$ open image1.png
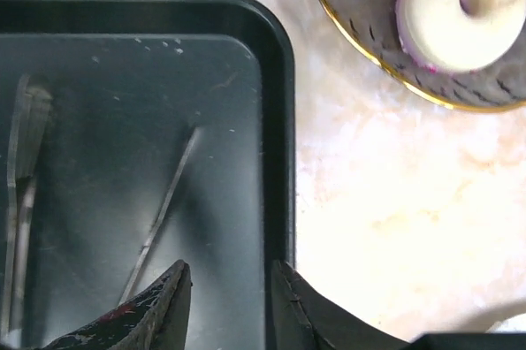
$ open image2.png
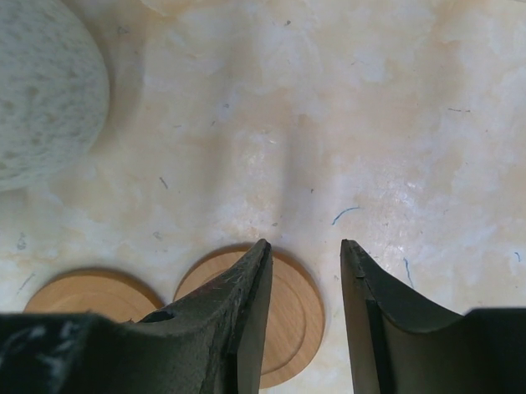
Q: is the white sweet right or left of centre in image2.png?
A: left
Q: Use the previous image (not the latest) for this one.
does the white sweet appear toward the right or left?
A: right
